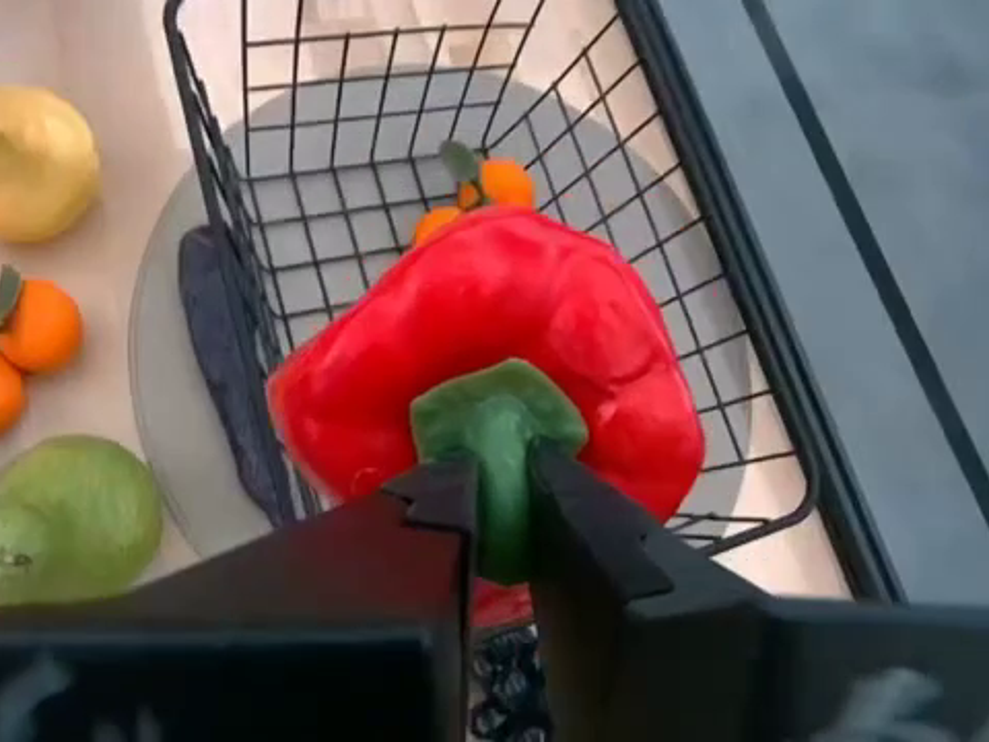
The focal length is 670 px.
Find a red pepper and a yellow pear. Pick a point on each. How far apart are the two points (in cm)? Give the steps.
Red pepper: pixel (514, 289), depth ~ 11.0 cm
Yellow pear: pixel (11, 143), depth ~ 29.3 cm
Difference in the image plane ~ 21.3 cm
Depth difference = 29.3 - 11.0 = 18.3 cm
Straight-line distance = sqrt(difference in the image plane**2 + depth difference**2) = sqrt(21.3**2 + 18.3**2) = 28.1 cm
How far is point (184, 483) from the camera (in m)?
0.34
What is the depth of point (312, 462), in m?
0.12
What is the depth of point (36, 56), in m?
0.38
